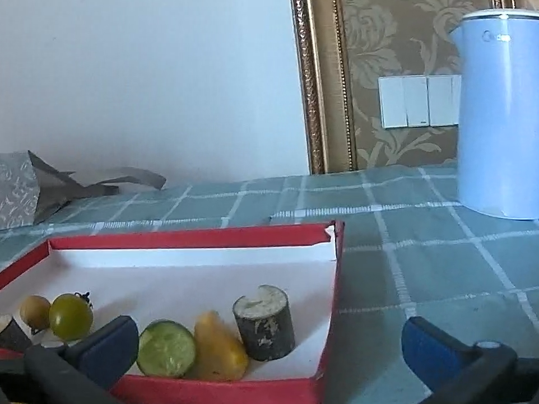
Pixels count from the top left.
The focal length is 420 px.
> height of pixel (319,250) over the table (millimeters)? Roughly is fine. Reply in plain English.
Its height is 17 mm.
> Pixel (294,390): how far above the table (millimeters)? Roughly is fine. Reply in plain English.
It's 31 mm up.
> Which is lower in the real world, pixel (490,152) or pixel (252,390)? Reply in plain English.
Pixel (252,390) is lower.
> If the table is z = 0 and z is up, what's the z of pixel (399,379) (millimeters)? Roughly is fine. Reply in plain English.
Its height is 0 mm.
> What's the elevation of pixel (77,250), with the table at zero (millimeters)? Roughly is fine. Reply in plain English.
It's 21 mm up.
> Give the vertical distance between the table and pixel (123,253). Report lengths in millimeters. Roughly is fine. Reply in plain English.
It's 17 mm up.
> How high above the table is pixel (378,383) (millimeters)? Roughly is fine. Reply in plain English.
It's 0 mm up.
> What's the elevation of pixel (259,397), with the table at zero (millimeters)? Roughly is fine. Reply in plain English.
Its height is 26 mm.
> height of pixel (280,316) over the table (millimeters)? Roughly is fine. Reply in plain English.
Its height is 33 mm.
